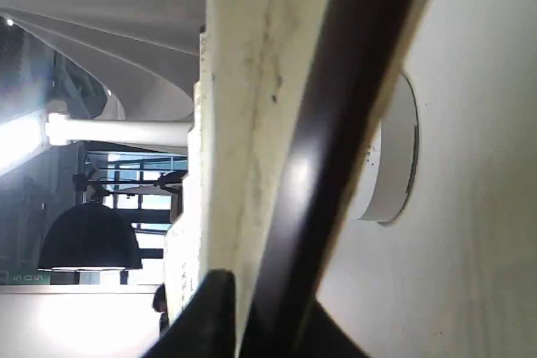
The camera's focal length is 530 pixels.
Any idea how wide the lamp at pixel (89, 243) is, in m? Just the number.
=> 0.69
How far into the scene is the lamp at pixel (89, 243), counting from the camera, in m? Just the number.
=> 4.13
